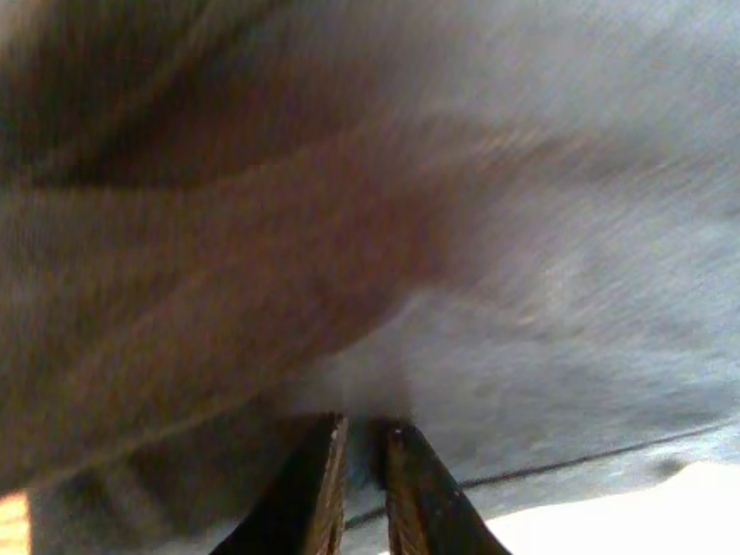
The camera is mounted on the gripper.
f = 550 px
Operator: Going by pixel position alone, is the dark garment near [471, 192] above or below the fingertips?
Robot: Above
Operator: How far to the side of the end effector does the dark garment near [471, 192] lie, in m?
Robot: Right by 0.017m
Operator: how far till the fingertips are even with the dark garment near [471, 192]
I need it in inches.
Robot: Approximately 0.4in
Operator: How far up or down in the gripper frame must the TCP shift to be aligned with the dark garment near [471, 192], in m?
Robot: Up by 0.043m
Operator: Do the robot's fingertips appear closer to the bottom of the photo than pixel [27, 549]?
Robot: No
